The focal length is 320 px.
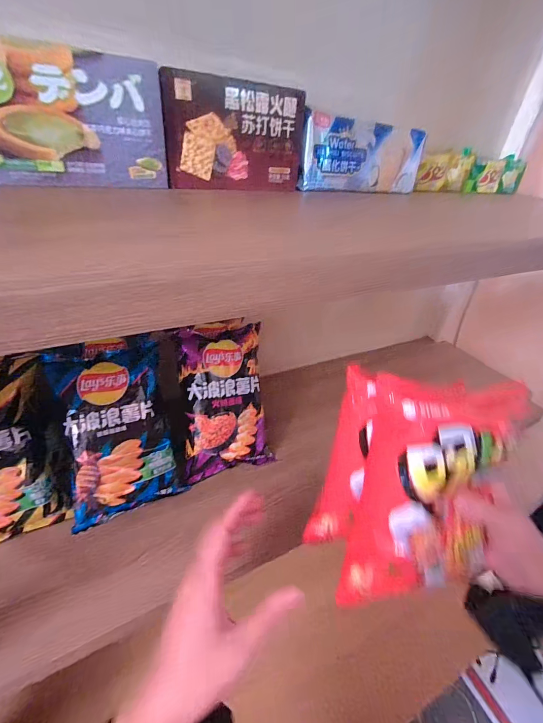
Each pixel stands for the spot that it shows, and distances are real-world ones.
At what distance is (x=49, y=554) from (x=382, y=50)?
2.626ft

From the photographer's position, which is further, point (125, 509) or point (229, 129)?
point (125, 509)

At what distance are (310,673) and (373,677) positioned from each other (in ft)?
0.309

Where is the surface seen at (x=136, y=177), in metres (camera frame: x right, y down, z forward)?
(-0.123, -0.168, 0.289)

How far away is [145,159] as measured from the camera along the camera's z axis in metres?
0.284

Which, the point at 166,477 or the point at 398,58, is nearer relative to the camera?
the point at 166,477

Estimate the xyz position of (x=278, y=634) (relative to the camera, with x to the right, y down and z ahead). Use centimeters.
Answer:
(1.2, 43.8, 50.7)

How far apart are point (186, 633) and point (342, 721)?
425 mm

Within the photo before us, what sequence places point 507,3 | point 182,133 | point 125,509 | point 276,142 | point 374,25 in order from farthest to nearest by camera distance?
1. point 507,3
2. point 374,25
3. point 125,509
4. point 276,142
5. point 182,133

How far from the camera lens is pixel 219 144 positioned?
307 mm

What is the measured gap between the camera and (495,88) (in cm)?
55.6

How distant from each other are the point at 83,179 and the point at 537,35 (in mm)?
741

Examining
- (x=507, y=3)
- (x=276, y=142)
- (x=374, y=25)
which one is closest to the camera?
(x=276, y=142)

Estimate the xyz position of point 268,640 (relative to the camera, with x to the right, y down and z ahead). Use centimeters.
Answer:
(-0.4, 44.2, 49.9)

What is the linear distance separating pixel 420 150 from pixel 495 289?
1.523 ft

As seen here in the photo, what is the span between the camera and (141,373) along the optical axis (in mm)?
388

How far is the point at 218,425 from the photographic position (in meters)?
0.416

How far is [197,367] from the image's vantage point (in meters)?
0.411

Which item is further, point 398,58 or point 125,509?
point 398,58

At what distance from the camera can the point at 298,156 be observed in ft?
1.141

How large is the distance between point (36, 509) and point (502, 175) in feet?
2.781

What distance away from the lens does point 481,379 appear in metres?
0.746

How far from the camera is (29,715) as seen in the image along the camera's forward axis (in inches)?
17.61
